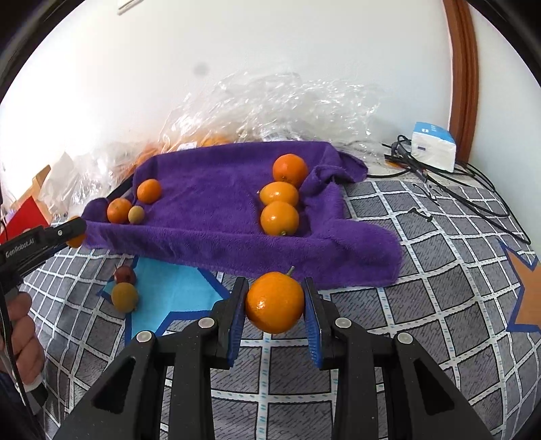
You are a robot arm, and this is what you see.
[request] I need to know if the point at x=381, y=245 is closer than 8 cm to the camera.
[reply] no
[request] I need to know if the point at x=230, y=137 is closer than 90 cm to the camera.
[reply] yes
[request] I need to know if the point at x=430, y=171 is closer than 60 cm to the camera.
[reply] yes
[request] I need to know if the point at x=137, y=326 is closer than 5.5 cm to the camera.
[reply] no
